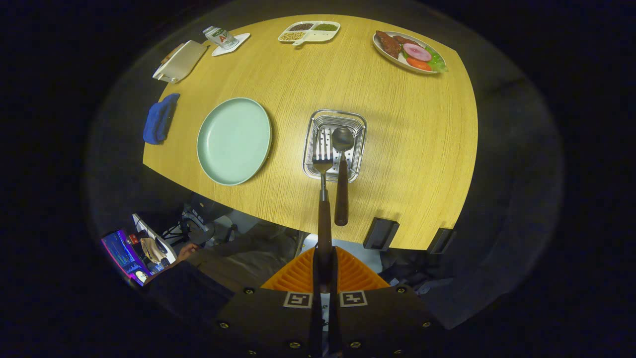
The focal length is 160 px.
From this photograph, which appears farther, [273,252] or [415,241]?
[273,252]

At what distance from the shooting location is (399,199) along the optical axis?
306 mm

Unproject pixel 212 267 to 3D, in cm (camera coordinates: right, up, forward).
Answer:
(-28.0, -24.1, 29.8)

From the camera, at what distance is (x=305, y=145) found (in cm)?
30.6

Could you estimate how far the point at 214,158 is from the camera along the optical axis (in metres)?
0.33

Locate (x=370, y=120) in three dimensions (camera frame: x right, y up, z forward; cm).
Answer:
(9.6, 14.6, 28.6)

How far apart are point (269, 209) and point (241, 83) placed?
0.37 metres

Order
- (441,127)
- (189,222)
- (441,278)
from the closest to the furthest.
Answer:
(441,127) < (441,278) < (189,222)

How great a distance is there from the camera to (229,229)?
121.0cm

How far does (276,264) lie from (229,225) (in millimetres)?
1005

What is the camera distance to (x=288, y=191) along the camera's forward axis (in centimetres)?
33.0

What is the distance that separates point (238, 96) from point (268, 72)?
0.10 meters

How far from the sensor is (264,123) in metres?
0.30

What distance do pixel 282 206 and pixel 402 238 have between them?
281 millimetres

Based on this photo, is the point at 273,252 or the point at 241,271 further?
the point at 273,252

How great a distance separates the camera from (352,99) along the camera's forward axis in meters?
0.28

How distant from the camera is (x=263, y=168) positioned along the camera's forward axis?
0.33 meters

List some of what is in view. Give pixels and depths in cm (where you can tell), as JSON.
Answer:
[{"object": "wire cutlery holder", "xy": [358, 130]}, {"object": "round wooden table", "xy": [412, 164], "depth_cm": 29.1}, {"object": "spoon", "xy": [341, 179]}, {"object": "coaster", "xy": [241, 40]}, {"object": "fork", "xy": [323, 199]}, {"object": "pale green plate", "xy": [233, 140], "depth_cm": 31.7}]
